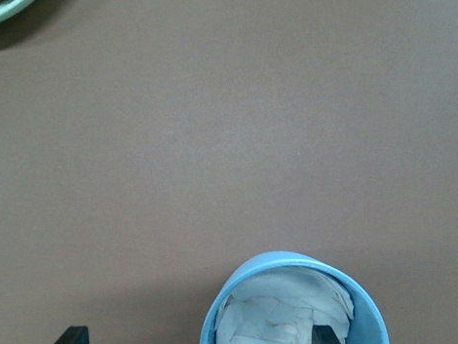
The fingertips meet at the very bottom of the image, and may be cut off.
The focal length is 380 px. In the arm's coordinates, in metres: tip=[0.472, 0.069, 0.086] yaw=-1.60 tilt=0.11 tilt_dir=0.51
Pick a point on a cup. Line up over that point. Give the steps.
Cup: pixel (295, 338)
Where the gripper would land: (201, 334)
Error right in the image ≈ 0.043 m
Error up in the image ≈ -0.010 m
Image right, in the arm's axes = (cos(yaw), sin(yaw)) = (cos(-1.60), sin(-1.60)) = (-0.029, -1.000)
Image up, in the arm's axes = (-sin(yaw), cos(yaw)) = (1.000, -0.029)
Move = error right * image right + error up * image up = 0.043 * (-0.029, -1.000) + (-0.010) * (1.000, -0.029) = (-0.011, -0.043) m
New position = tip + move = (0.472, 0.069) + (-0.011, -0.043) = (0.461, 0.026) m
Length of the move = sqrt((-0.011)^2 + (-0.043)^2) = 0.044 m
Lined up before the move (within 0.02 m)? 0.044 >= 0.02, so no
